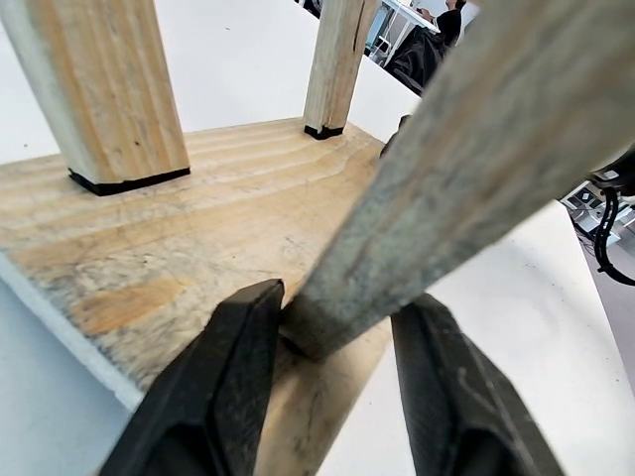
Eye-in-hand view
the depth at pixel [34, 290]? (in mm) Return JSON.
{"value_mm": 84}
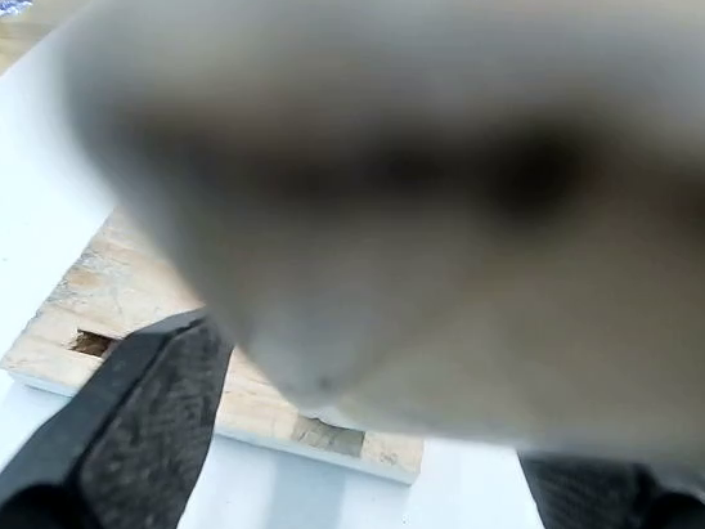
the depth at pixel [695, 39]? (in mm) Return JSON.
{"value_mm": 42}
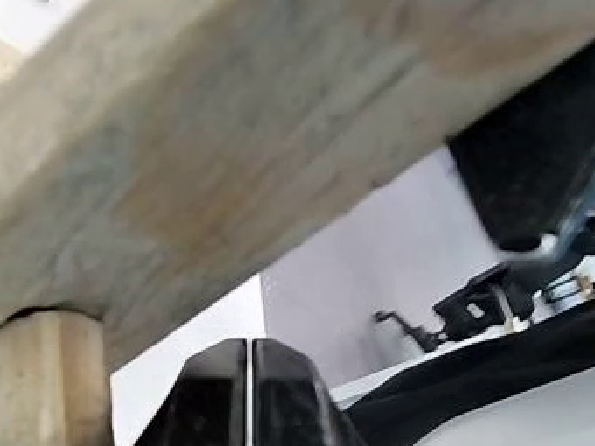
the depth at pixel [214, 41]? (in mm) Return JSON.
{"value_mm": 54}
